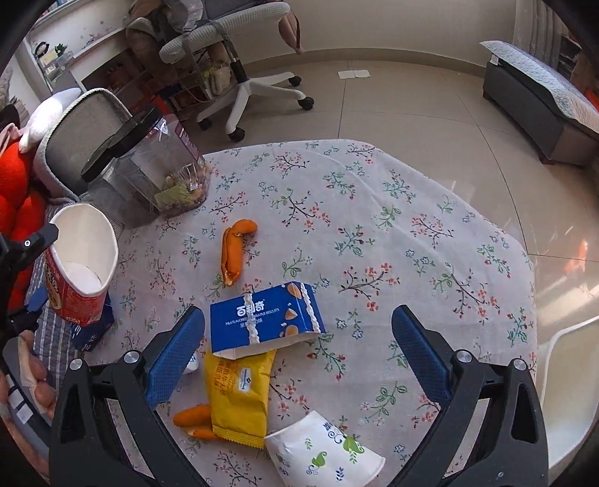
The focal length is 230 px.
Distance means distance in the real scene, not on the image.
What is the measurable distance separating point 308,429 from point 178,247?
28.1 cm

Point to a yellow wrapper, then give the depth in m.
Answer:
[240, 393], 0.172 m

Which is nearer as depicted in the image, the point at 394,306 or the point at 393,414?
the point at 393,414

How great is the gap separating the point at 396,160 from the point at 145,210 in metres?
0.418

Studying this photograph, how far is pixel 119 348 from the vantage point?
242 millimetres

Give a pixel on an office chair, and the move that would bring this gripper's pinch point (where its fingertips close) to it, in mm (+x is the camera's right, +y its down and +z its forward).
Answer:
[240, 64], offset (-261, -827, 630)

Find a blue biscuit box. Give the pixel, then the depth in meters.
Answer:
(266, 317), 0.197 meters

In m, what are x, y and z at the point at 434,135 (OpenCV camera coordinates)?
(0.483, -0.393, 0.657)

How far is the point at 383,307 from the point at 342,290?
4.4cm

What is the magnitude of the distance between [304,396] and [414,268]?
0.165 meters

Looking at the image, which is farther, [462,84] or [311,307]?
[462,84]

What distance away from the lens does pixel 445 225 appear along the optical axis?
9.47 inches

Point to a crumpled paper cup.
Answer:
[326,453]

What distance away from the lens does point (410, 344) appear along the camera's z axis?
0.283 ft

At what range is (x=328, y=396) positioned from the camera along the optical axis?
6.94 inches

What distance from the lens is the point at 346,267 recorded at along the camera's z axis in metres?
0.231

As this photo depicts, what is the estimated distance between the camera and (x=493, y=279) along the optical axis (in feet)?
0.589

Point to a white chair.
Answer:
[569, 393]

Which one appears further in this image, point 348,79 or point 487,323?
point 348,79

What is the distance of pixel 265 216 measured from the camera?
288 millimetres

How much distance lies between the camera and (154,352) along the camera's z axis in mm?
69

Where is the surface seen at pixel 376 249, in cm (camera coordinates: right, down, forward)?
(8.2, 0.5, 23.5)
